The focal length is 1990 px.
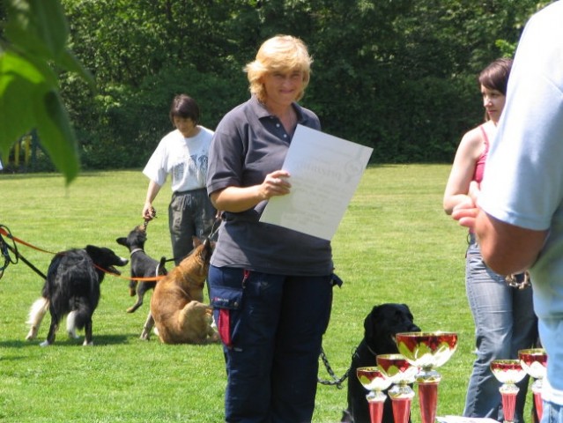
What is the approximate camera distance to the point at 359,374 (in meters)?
6.92

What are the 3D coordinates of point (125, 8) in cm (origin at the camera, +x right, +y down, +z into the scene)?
(-618, -805, 7896)

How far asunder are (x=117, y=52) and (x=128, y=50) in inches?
20.0

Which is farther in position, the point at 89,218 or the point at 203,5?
the point at 203,5

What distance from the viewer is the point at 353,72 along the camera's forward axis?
2963 inches

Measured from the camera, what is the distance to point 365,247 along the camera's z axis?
28.3 meters

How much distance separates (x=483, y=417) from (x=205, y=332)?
684 centimetres

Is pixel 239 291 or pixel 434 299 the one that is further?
pixel 434 299

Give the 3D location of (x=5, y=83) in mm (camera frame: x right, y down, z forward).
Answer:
(-269, -125, 1942)

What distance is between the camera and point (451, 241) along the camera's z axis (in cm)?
2933

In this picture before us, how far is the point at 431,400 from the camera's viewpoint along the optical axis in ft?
21.4

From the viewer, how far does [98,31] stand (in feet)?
226

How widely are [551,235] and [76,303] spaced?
1216cm

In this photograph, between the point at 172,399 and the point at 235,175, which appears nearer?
the point at 235,175

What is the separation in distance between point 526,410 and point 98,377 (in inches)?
131

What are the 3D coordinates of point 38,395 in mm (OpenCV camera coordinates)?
(-1492, 1127, 12222)

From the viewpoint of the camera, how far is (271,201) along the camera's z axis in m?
7.35

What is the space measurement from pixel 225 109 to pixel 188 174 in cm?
5885

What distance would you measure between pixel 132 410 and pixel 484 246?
318 inches

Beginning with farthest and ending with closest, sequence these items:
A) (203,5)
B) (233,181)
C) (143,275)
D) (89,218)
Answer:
(203,5)
(89,218)
(143,275)
(233,181)

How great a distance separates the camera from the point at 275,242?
7.66m

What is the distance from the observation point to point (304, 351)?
8.02 m

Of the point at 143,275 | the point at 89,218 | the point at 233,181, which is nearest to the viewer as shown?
the point at 233,181
